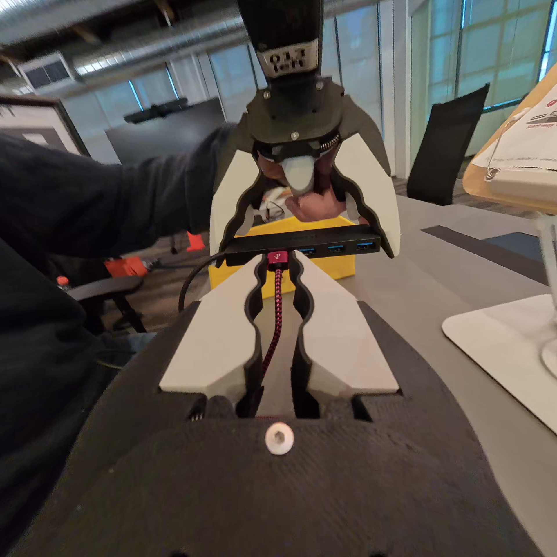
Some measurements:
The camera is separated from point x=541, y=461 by 0.170 m.
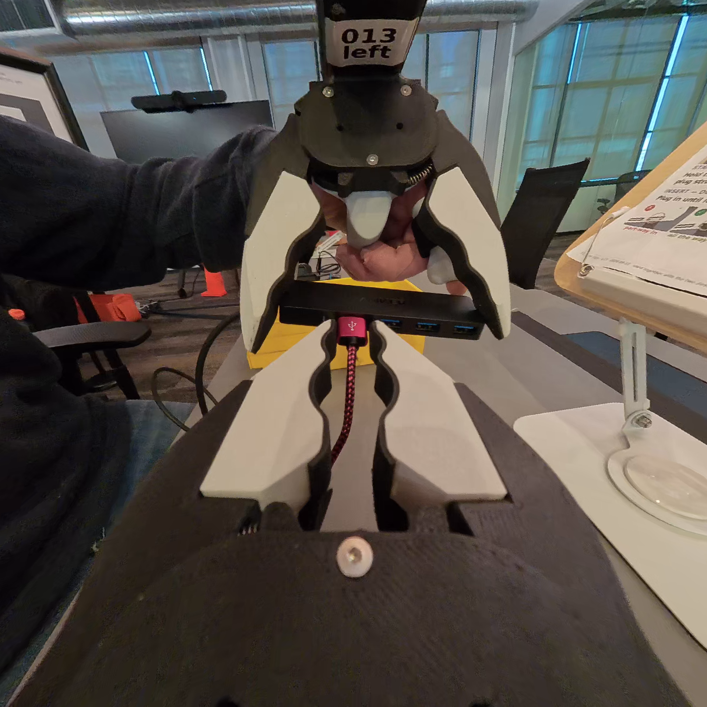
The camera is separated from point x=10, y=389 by 0.271 m.
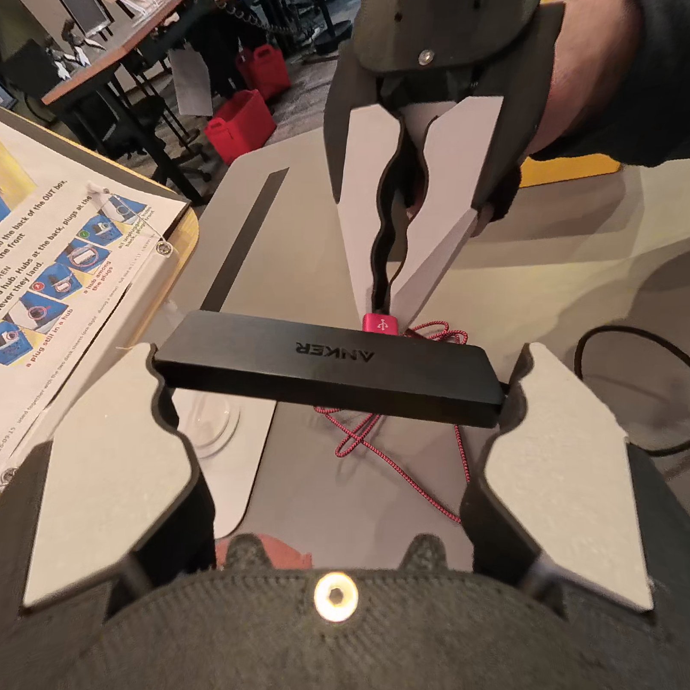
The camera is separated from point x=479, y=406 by 0.104 m.
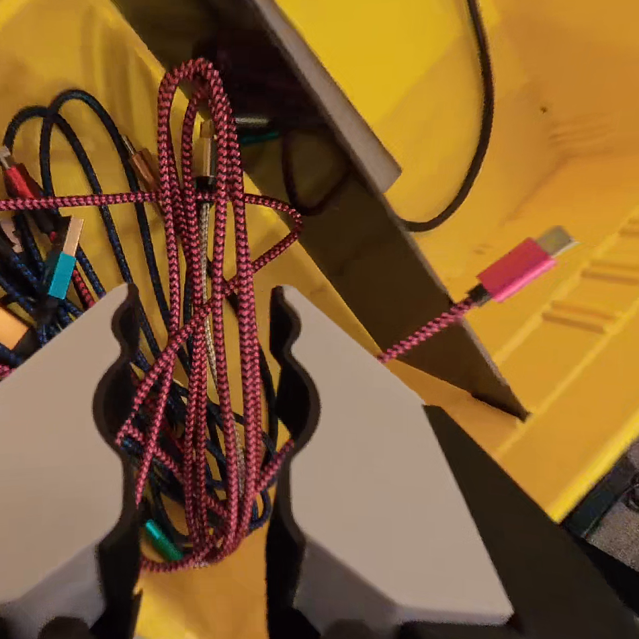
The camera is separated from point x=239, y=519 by 0.179 m.
